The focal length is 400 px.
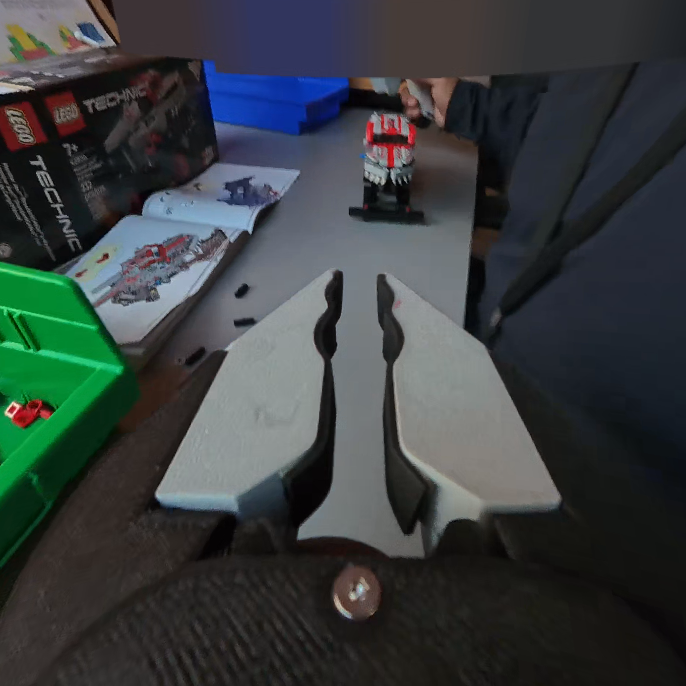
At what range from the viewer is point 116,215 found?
1.369 ft

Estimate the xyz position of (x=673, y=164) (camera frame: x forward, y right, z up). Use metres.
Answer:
(0.184, 0.165, 0.090)

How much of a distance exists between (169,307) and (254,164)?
1.139 feet

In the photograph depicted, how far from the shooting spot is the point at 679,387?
0.601 ft

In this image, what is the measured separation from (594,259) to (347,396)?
17.6 centimetres

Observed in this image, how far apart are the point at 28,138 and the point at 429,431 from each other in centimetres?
40.0

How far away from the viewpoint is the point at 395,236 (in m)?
0.435

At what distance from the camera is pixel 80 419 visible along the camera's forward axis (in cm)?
20.2

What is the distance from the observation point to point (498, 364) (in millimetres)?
91

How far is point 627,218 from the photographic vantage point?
207 mm

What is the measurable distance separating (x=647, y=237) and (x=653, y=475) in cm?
12.1

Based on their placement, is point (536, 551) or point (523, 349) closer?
point (536, 551)

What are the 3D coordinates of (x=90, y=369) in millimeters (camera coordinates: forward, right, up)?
(226, -136, -12)

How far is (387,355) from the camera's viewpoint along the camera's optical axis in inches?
4.33

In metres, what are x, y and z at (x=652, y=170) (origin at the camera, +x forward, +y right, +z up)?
(0.193, 0.161, 0.090)

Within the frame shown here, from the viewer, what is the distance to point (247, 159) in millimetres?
591

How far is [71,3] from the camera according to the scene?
0.502 m

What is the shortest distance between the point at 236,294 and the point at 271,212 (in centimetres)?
16.7

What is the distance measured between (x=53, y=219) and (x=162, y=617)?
40.9cm
